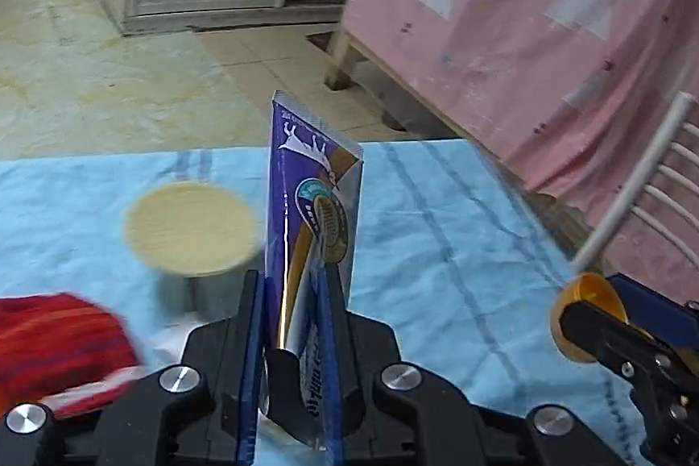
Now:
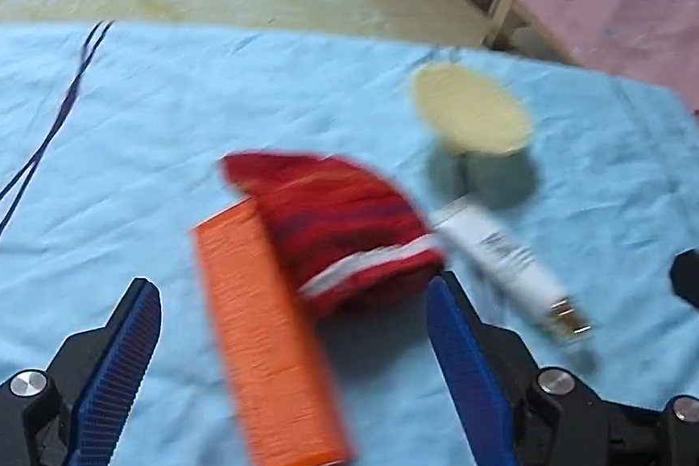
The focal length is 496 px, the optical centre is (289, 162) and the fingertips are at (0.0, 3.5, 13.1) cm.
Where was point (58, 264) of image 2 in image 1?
out of view
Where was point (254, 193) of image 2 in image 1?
out of view
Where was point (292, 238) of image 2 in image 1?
[8, 384]
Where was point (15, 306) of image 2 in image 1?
out of view
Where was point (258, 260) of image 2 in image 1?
out of view
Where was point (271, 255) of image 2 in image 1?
out of view
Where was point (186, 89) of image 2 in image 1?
out of view
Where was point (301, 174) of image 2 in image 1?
[24, 319]
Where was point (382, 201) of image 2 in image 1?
[95, 337]
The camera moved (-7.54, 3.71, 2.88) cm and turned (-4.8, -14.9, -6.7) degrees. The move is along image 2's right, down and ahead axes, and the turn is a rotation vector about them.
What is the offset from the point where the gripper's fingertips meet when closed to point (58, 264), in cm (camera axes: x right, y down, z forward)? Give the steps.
Same point in image 1: out of view, so can't triangulate
Depth by eye ≈ 17.3 cm
Right of the camera ≈ -8.9 cm
Down from the camera ≈ 3.9 cm
From the fingertips = (right, down, depth) − fingertips = (-8.9, 3.9, 17.3) − (0.0, 3.5, 13.1) = (-8.9, 0.4, 4.2) cm
Between the fingers? no
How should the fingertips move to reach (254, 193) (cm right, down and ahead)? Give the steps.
Same point in image 1: out of view, so can't triangulate
Depth by eye ≈ 17.7 cm
Right of the camera = (x − centre x) × depth ÷ focal length = (254 − 289) × 17.7 ÷ 496 = -1.2 cm
Down from the camera = (y − centre y) × depth ÷ focal length = (193 − 162) × 17.7 ÷ 496 = 1.1 cm
From the fingertips = (right, down, depth) − fingertips = (-1.2, 1.1, 17.7) − (0.0, 3.5, 13.1) = (-1.2, -2.4, 4.6) cm
Between the fingers? no
